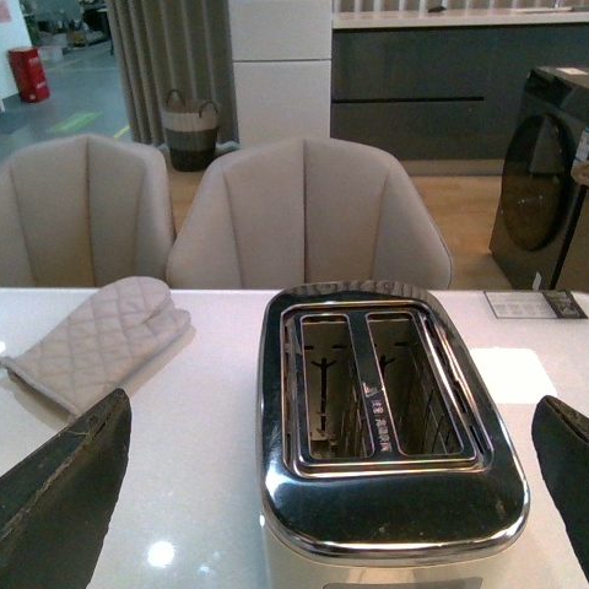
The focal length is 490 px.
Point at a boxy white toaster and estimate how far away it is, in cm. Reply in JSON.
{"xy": [389, 522], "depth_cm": 25.0}
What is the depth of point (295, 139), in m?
0.926
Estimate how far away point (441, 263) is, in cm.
84.6
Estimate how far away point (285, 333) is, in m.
0.388
